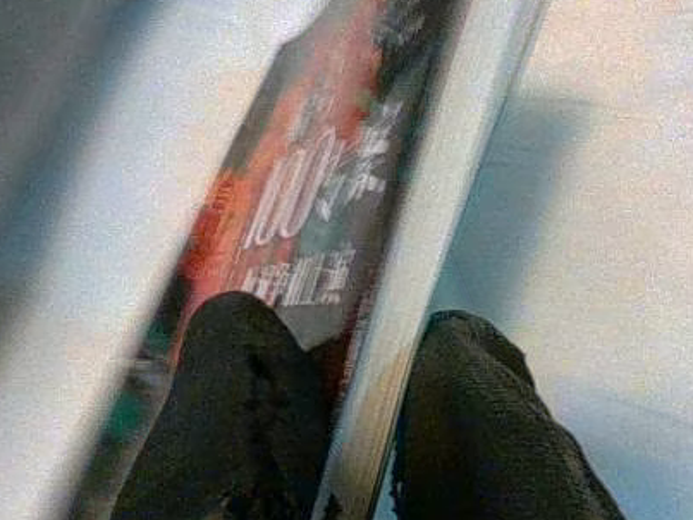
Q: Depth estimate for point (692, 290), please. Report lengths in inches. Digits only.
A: 7
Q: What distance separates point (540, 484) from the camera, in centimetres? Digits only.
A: 7
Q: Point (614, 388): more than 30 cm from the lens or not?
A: No.
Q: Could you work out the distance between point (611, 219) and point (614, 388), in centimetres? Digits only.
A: 5
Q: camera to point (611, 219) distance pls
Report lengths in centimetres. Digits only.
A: 20
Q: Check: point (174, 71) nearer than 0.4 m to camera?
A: Yes.
